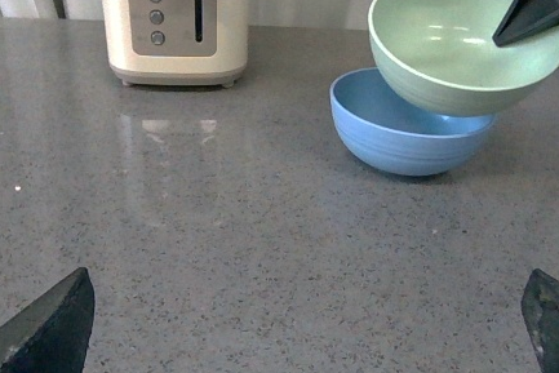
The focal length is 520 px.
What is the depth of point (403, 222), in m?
0.38
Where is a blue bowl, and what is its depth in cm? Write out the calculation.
Position in the image: (400, 138)
Endpoints: (331, 100), (471, 156)
Size in pixels = √((471 − 331)² + (156 − 100)²) = 151 px
Actual size ≈ 11.7 cm
Depth = focal length × actual size ÷ size in pixels = 520 × 11.7 ÷ 151 = 40.3 cm
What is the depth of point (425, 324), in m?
0.30
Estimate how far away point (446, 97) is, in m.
0.37
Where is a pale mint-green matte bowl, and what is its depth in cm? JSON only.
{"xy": [434, 20], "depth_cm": 44.1}
